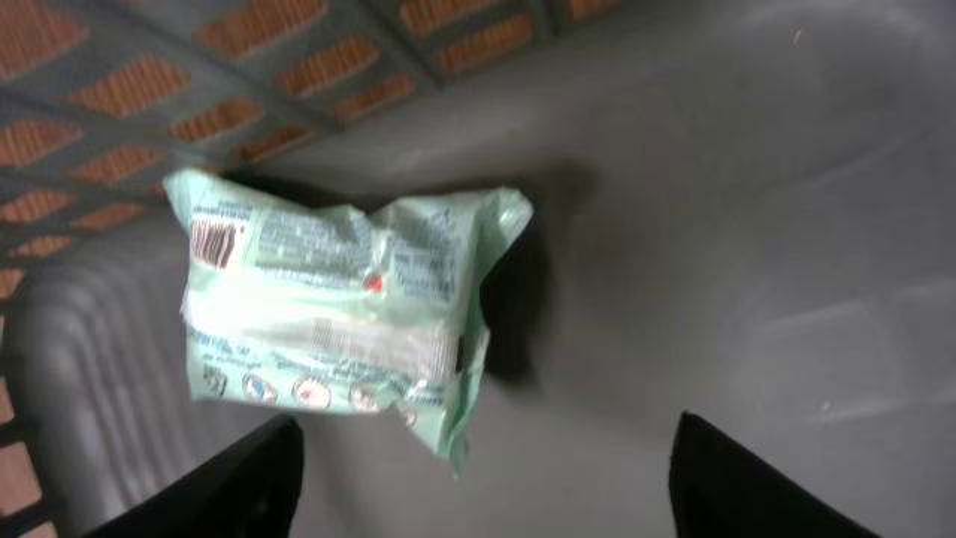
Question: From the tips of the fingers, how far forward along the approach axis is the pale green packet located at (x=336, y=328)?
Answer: 6.0 cm.

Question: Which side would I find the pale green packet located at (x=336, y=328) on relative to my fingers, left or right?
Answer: Left, as far as I can tell.

